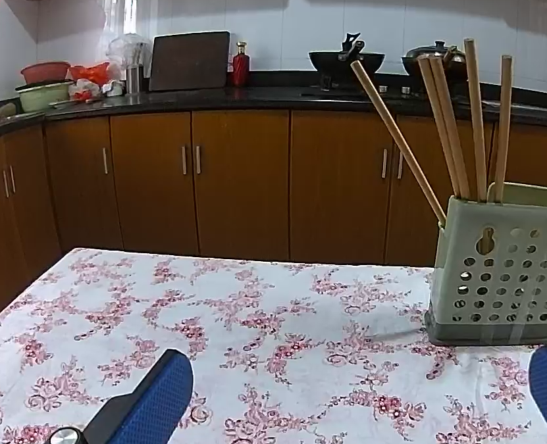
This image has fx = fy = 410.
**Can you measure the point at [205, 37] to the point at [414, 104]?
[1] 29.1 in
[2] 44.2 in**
2

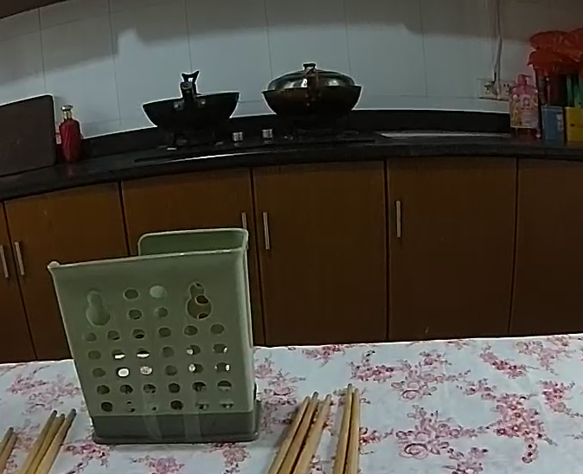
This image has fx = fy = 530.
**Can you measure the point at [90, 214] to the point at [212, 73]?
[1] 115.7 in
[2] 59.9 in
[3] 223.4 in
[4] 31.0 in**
4

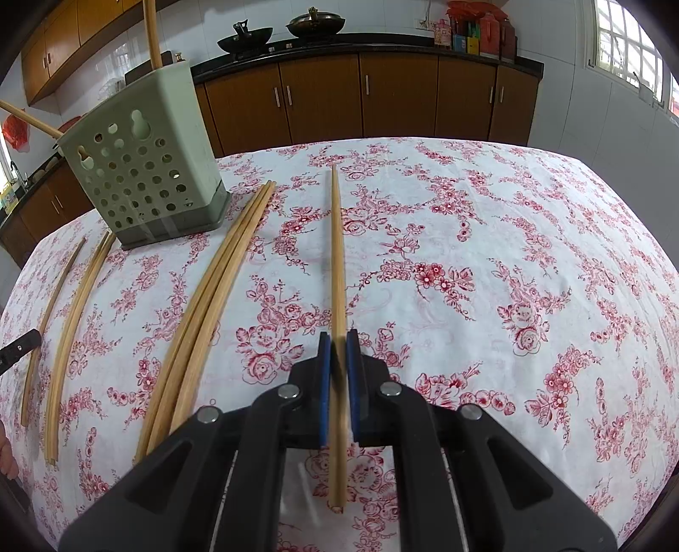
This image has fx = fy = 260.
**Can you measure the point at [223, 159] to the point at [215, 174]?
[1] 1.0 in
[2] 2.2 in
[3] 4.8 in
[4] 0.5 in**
3

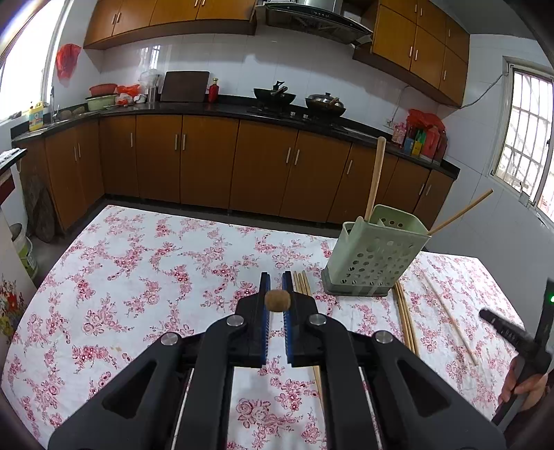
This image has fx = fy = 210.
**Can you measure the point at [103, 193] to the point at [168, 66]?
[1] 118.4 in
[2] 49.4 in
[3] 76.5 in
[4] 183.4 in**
2

